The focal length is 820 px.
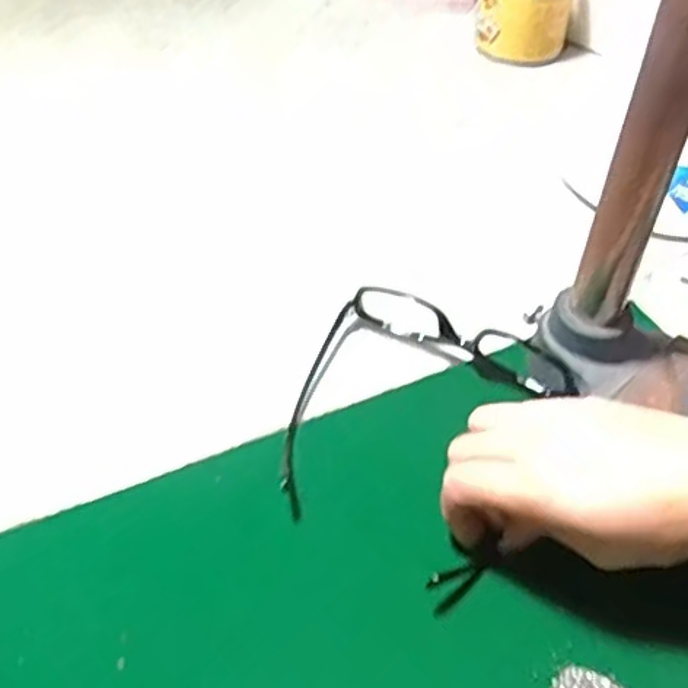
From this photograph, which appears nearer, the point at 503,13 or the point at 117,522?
the point at 117,522

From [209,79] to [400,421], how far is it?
0.451 meters

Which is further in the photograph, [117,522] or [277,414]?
[277,414]

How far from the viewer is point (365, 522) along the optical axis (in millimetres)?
394

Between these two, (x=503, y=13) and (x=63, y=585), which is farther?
(x=503, y=13)

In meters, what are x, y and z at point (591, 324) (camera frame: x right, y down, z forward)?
(0.132, -0.010, 0.428)

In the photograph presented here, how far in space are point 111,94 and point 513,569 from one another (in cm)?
52.8

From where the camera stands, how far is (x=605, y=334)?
0.424m

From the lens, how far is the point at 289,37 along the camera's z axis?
0.804 meters

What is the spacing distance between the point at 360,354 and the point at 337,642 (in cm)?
18.1

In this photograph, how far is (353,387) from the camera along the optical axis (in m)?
0.463

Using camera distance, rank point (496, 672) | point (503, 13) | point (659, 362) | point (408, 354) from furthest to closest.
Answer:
point (503, 13), point (408, 354), point (659, 362), point (496, 672)

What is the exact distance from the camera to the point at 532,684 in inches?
13.28

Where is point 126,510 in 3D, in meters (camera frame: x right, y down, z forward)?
(-0.102, 0.079, 0.391)

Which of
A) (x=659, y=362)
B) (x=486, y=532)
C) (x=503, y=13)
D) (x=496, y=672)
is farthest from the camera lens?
(x=503, y=13)

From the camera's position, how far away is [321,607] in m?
0.358

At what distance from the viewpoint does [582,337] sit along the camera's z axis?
43.2 cm

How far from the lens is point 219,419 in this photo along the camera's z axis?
44.3cm

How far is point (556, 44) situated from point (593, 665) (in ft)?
1.913

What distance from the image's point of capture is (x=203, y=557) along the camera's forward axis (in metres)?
0.371

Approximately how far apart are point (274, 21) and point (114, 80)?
0.608 feet

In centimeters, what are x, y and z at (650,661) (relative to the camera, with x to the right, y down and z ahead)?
(13.3, 13.8, 34.4)

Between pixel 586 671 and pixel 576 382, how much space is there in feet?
0.492
